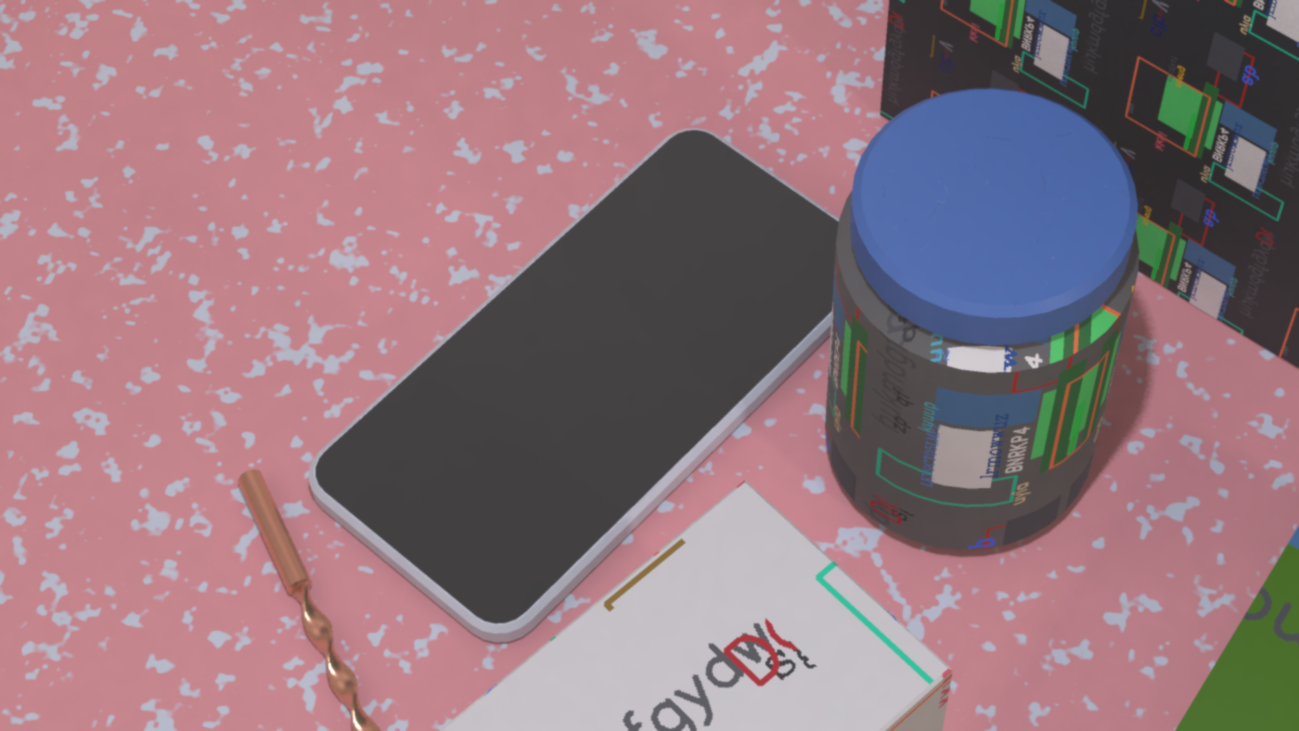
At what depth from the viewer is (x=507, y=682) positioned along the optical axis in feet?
1.78

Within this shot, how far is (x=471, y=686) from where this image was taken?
62.4 centimetres

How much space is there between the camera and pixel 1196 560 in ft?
2.09

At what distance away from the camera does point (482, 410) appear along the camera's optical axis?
0.66 meters

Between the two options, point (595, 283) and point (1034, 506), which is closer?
point (1034, 506)

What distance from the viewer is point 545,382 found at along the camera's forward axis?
2.174 feet

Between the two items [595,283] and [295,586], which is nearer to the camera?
[295,586]

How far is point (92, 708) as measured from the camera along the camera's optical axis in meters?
0.62

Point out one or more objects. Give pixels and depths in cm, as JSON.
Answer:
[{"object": "phone", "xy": [587, 385], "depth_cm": 66.2}]

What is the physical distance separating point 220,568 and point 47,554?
1.80 inches

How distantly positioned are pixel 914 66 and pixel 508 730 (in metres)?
0.24

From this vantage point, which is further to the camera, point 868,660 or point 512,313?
point 512,313

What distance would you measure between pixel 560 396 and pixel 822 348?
73mm

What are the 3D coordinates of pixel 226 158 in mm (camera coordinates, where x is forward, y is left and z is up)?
(716, 121, 60)

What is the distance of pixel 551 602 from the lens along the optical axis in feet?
2.07

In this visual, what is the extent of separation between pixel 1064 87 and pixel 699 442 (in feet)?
0.43

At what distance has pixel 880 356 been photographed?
1.899ft

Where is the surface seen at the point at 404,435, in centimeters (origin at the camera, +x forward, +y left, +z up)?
(65.5, 6.4, -1.8)
